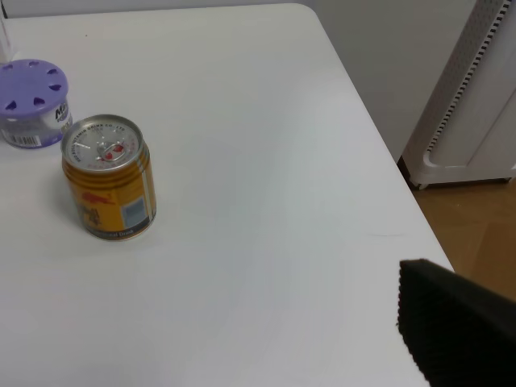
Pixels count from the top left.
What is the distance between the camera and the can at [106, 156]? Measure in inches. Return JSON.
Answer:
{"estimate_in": 13.8}
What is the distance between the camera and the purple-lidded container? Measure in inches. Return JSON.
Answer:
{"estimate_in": 16.9}
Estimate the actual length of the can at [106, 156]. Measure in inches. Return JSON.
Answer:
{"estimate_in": 3.9}
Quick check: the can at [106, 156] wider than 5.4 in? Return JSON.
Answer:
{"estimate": false}
